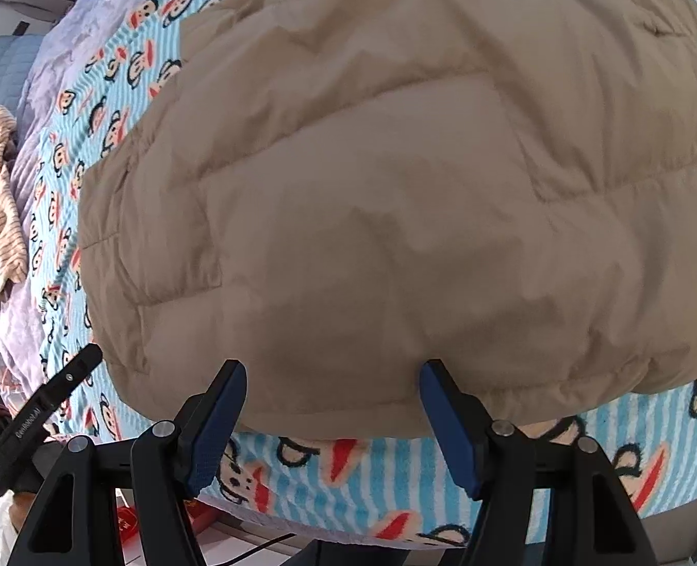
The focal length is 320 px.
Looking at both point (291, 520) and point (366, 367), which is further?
point (291, 520)

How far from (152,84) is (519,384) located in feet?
1.57

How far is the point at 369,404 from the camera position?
0.457ft

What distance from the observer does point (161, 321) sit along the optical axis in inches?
7.30

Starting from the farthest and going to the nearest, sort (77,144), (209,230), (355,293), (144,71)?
(77,144) → (144,71) → (209,230) → (355,293)

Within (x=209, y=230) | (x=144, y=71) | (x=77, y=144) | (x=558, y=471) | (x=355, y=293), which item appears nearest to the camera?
(x=558, y=471)

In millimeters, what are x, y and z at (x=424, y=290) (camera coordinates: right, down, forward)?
(27, 3, 114)

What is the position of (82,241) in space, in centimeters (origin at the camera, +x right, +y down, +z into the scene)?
(-26.1, -4.2, 23.2)

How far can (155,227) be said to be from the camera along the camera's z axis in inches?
6.66

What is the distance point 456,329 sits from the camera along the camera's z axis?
0.11 metres

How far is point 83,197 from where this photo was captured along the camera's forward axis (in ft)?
0.77

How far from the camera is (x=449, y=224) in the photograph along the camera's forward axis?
104 mm

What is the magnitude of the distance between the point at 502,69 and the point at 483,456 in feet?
0.42

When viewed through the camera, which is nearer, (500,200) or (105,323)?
(500,200)

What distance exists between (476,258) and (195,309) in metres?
0.14

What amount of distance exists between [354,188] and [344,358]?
0.07 m

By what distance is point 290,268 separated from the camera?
13.0 centimetres

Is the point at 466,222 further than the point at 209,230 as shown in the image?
No

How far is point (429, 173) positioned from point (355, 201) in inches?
1.15

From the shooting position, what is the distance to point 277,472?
0.653 ft

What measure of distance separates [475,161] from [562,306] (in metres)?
0.06

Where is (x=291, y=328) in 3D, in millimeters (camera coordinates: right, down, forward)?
(-25, 20, 136)

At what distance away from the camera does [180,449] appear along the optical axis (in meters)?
0.07
